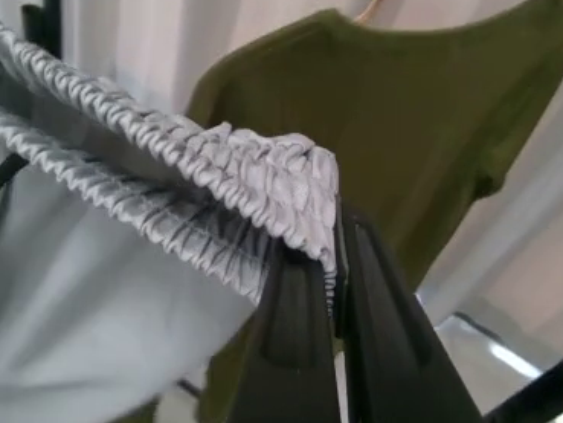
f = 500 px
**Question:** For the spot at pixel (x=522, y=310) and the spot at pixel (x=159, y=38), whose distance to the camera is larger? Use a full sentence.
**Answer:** Comparing how far the spot at pixel (x=522, y=310) and the spot at pixel (x=159, y=38) are from the camera, the farther is the spot at pixel (x=159, y=38).

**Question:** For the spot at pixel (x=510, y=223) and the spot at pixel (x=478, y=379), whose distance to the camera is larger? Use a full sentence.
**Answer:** Comparing how far the spot at pixel (x=510, y=223) and the spot at pixel (x=478, y=379) are from the camera, the farther is the spot at pixel (x=478, y=379).

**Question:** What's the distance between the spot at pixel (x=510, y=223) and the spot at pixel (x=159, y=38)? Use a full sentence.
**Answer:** Measured in 3D, the distance from the spot at pixel (x=510, y=223) to the spot at pixel (x=159, y=38) is 1.12 meters.

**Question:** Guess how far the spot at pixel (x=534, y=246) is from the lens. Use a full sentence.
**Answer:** Relative to the camera, the spot at pixel (x=534, y=246) sits at a depth of 1.19 meters.

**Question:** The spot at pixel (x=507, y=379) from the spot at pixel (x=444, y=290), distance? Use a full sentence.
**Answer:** The Euclidean distance from the spot at pixel (x=507, y=379) to the spot at pixel (x=444, y=290) measures 0.31 meters.

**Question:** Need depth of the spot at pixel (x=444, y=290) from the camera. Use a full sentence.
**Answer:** Measured from the camera, the spot at pixel (x=444, y=290) is 1.32 meters away.

